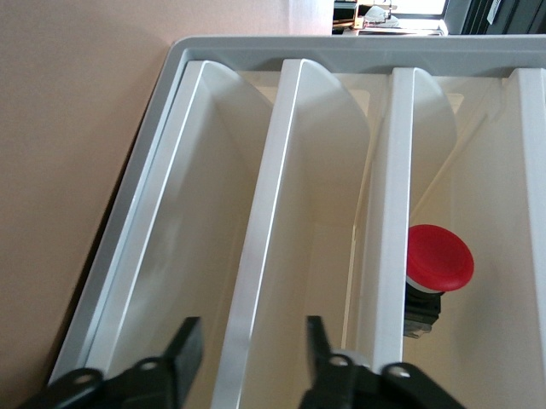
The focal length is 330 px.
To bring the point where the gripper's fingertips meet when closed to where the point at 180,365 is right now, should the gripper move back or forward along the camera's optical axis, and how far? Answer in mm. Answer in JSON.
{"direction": "back", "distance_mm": 39}

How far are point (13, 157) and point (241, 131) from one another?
17.4 cm

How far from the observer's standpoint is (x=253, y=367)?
0.516 ft

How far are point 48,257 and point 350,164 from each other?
0.250 m

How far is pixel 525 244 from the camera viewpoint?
15.4cm

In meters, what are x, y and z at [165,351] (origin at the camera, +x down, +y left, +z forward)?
(0.055, 0.042, 0.126)

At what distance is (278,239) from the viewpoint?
0.185 metres

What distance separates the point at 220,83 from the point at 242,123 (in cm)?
4.6

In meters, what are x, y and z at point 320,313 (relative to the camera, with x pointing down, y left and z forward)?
(0.139, -0.059, 0.432)

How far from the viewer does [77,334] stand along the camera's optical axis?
0.159 m

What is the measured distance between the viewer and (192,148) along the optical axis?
213 millimetres

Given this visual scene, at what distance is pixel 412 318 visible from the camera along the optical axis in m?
0.186

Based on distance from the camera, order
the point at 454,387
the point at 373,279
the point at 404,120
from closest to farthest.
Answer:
the point at 373,279, the point at 404,120, the point at 454,387

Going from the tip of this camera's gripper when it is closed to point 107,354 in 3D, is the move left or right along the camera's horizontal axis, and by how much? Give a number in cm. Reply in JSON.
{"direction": "left", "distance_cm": 7.0}

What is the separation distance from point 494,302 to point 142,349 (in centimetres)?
19.1

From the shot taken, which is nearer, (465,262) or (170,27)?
(465,262)

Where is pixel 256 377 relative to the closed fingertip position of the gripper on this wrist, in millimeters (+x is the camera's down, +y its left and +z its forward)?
(23, -1, 1)

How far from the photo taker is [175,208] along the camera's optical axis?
0.201 meters

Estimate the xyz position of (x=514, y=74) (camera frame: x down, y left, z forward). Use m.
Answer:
(-0.076, -0.136, 0.187)

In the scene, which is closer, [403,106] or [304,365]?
[403,106]

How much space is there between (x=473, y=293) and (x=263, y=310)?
0.128m

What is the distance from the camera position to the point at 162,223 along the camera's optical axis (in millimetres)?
188

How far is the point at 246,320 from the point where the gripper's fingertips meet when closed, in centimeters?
1.8

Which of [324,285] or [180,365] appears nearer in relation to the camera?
[180,365]

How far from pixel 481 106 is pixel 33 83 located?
245mm

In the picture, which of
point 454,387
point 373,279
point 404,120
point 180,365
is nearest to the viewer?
point 180,365

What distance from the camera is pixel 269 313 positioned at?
183 mm
